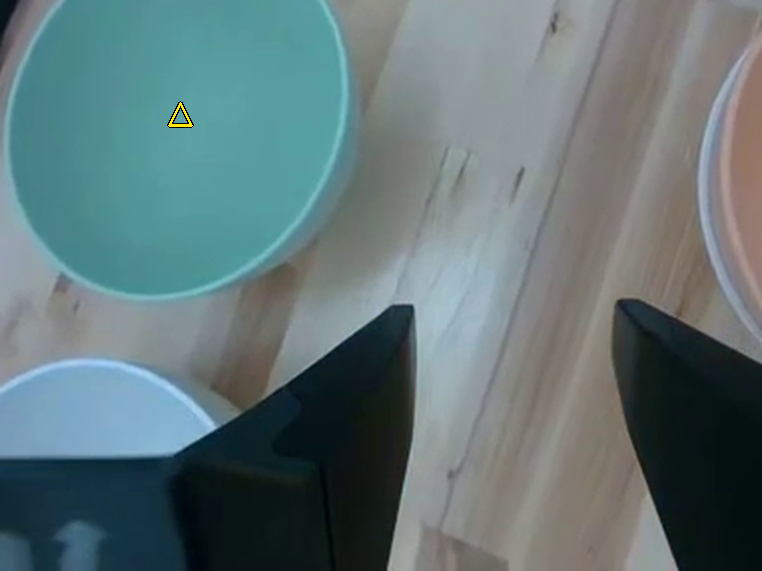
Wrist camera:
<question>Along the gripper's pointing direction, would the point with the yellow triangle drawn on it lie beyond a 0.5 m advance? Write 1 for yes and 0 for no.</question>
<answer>0</answer>
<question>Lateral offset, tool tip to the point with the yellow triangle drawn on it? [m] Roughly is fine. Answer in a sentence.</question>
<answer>Taken left-right from the claw, the point with the yellow triangle drawn on it is located 0.15 m left.</answer>
